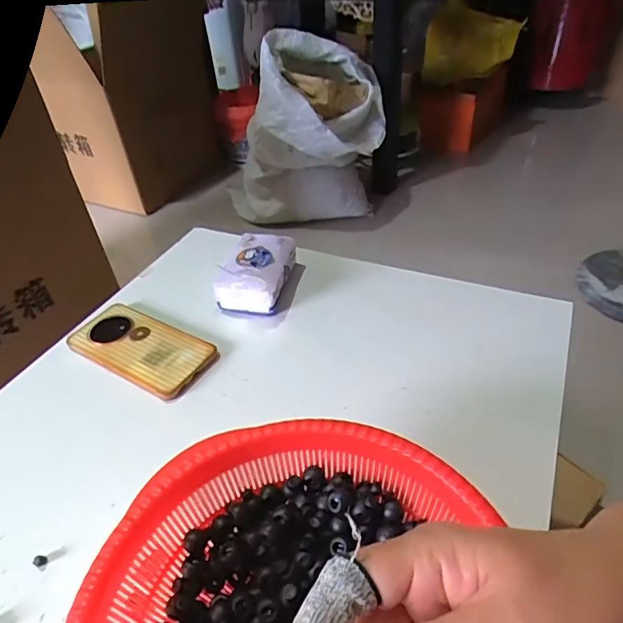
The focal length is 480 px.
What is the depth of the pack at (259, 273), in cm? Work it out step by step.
Edge pixels: (219, 266), (293, 266)
Physical size ~ 8.9 cm
Size in pixels = 293 - 219 = 74 px
Distance from the camera = focal length * physical size / size in pixels = 480 * 8.9 / 74 = 57.7 cm
